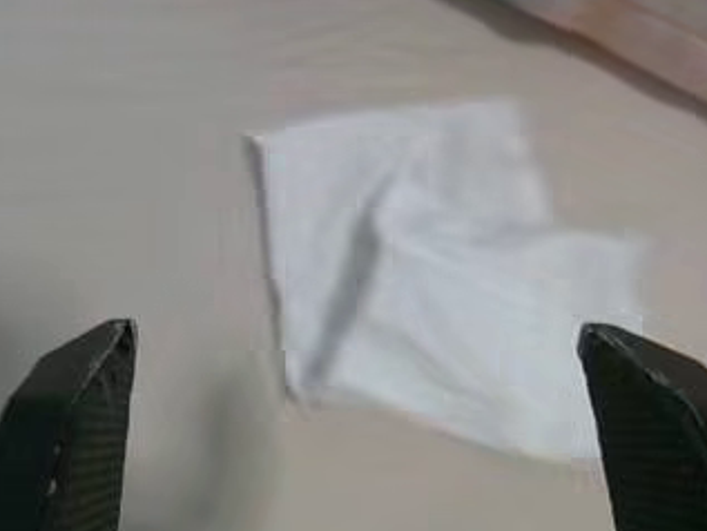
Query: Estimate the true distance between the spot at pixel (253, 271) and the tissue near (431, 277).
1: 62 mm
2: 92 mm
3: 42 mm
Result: 1
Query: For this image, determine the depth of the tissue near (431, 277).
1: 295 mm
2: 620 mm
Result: 1
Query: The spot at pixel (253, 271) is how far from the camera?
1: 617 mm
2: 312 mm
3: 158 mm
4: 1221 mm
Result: 2
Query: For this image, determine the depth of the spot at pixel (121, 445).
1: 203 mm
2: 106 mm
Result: 2
